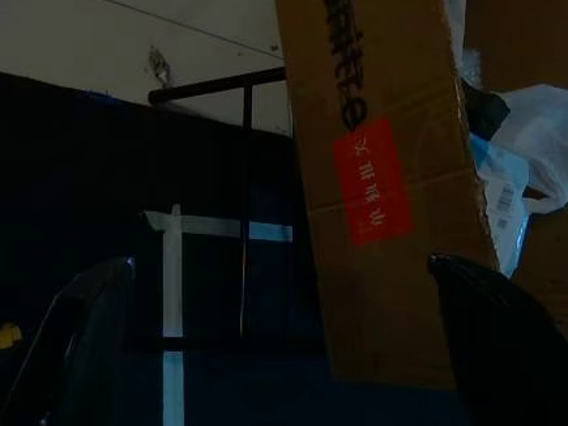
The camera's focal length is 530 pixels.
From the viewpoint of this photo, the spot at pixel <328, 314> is 51.0 cm away.
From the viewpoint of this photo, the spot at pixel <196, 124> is 94.9 cm away.
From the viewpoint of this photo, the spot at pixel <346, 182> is 48.4 cm away.
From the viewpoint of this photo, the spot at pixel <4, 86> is 74.9 cm away.
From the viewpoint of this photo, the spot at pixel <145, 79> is 90.4 cm away.
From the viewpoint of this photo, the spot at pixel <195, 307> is 86.8 cm away.
